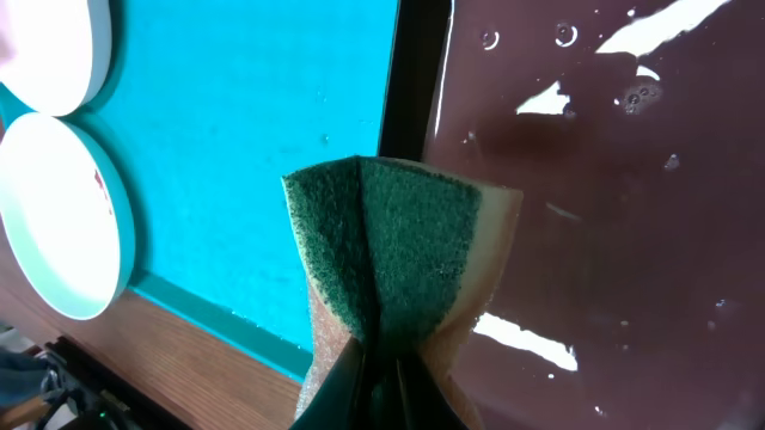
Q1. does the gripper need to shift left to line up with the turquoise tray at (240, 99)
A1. Yes.

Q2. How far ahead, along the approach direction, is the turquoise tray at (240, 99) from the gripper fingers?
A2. 17.8 cm.

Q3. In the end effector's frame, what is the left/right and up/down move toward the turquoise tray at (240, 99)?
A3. Left 8.8 cm, then up 3.5 cm.

